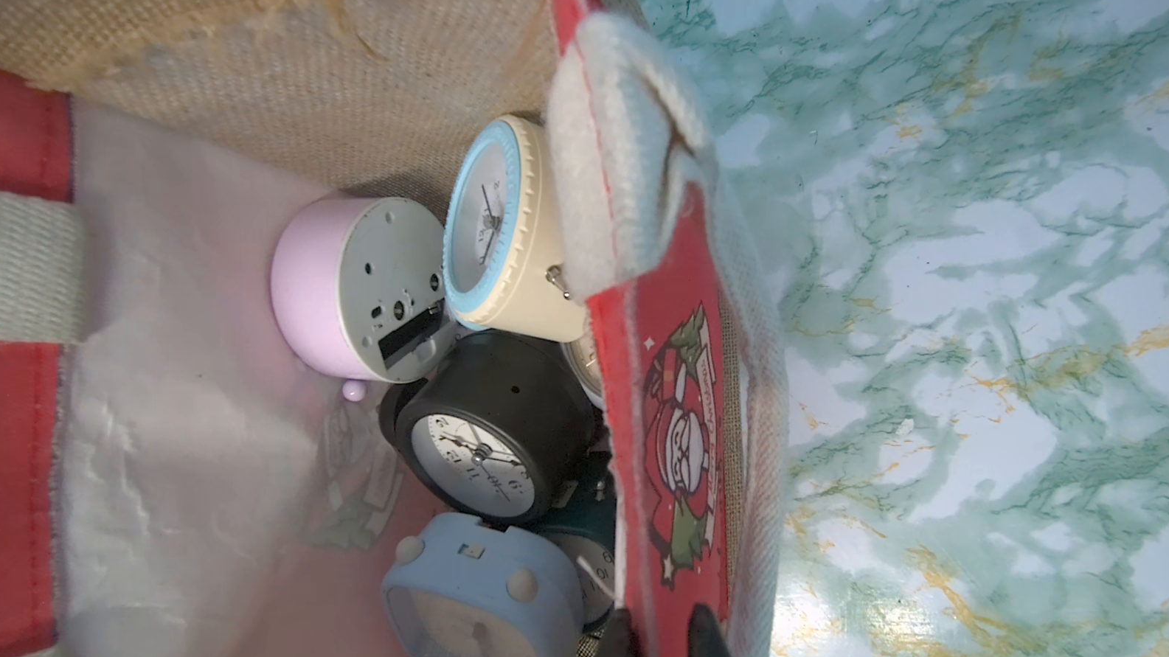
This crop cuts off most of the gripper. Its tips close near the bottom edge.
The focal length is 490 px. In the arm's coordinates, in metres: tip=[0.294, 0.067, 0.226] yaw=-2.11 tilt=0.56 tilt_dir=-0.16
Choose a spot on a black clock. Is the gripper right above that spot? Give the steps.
Black clock: at (492, 433)
Where the gripper would land: (717, 466)
Gap right in the image ~ -0.093 m
Gap up in the image ~ 0.025 m
Image right, in the arm's axes = (cos(yaw), sin(yaw)) = (cos(-2.11), sin(-2.11)) = (-0.513, -0.858)
Image up, in the arm's axes = (-sin(yaw), cos(yaw)) = (0.858, -0.513)
Move = gap right * image right + gap up * image up = -0.093 * (-0.513, -0.858) + 0.025 * (0.858, -0.513) = (0.069, 0.067) m
Goal = tip + move = (0.294, 0.067) + (0.069, 0.067) = (0.363, 0.134) m
Length of the move = sqrt(0.069**2 + 0.067**2) = 0.096 m
Lined up (within 0.02 m)? 0.096 >= 0.02, so no
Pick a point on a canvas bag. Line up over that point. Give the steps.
Canvas bag: at (285, 46)
Where the gripper would land: (717, 466)
Gap right in the image ~ -0.099 m
Gap up in the image ~ 0.128 m
Image right, in the arm's axes = (cos(yaw), sin(yaw)) = (cos(-2.11), sin(-2.11)) = (-0.513, -0.858)
Image up, in the arm's axes = (-sin(yaw), cos(yaw)) = (0.858, -0.513)
Move = gap right * image right + gap up * image up = -0.099 * (-0.513, -0.858) + 0.128 * (0.858, -0.513) = (0.161, 0.019) m
Goal = tip + move = (0.294, 0.067) + (0.161, 0.019) = (0.455, 0.086) m
Length of the move = sqrt(0.161**2 + 0.019**2) = 0.162 m
Lined up to begin with (within 0.02 m)? 0.162 >= 0.02, so no
